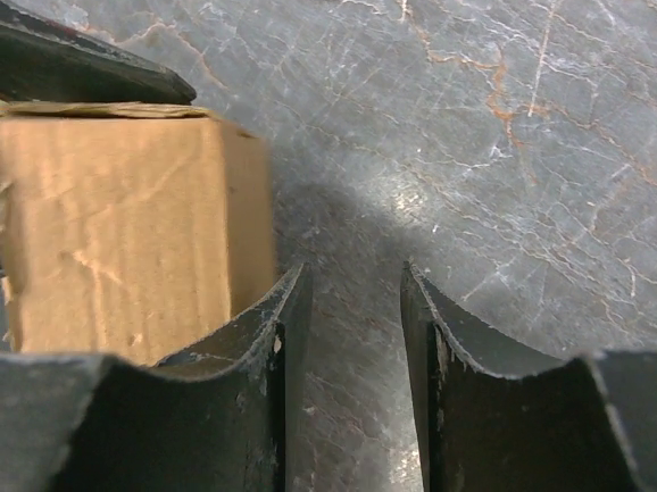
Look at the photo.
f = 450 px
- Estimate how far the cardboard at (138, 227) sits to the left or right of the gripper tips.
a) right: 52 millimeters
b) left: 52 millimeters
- b
